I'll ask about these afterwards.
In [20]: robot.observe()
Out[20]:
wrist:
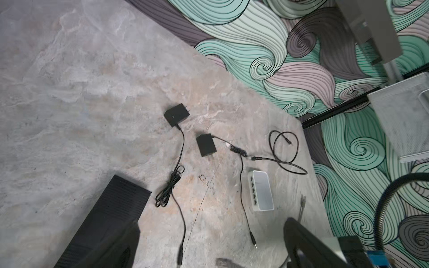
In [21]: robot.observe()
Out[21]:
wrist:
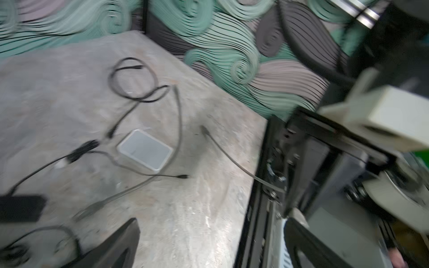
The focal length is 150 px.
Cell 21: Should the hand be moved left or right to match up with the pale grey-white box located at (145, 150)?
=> Left.
